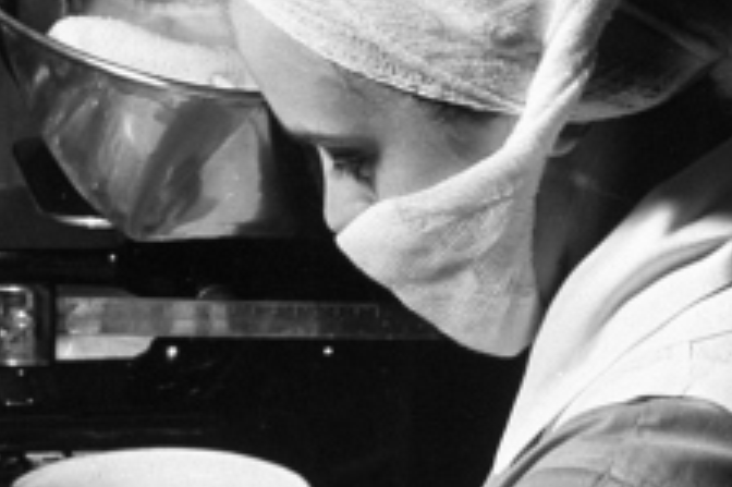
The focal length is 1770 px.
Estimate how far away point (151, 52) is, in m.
0.863
